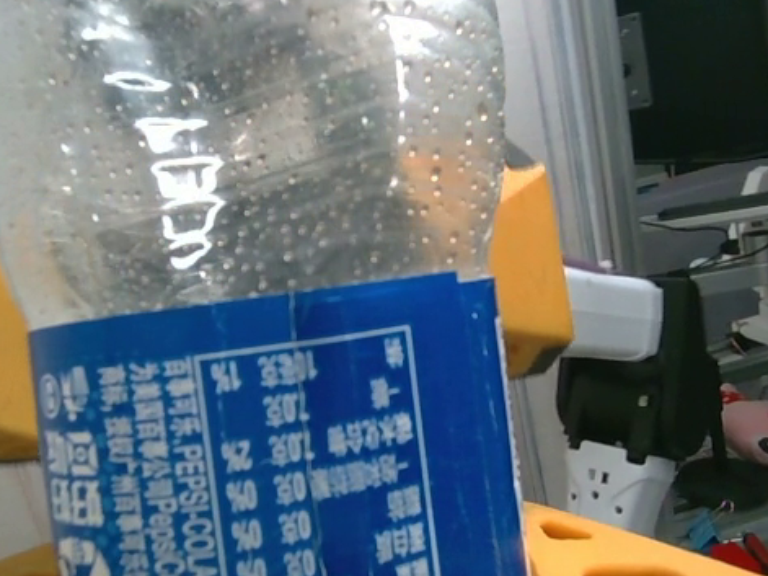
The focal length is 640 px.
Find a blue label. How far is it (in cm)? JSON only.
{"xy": [281, 474], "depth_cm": 5.1}
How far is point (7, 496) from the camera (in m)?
0.685
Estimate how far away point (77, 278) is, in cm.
6.2
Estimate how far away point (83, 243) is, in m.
0.062
